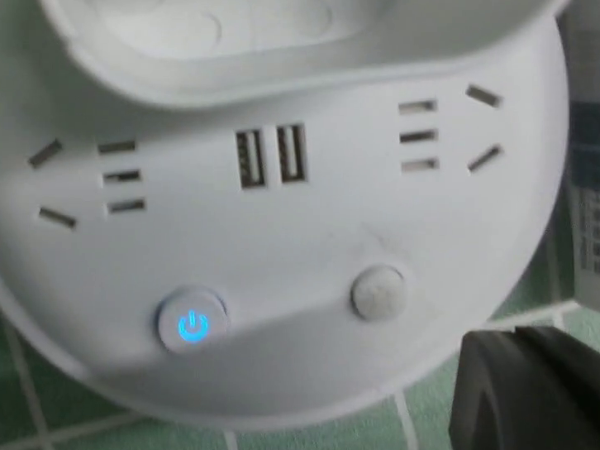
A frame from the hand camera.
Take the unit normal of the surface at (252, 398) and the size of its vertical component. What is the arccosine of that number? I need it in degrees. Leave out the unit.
12

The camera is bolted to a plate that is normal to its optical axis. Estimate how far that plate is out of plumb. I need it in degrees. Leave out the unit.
70

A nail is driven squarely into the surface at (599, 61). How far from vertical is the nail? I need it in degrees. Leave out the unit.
79

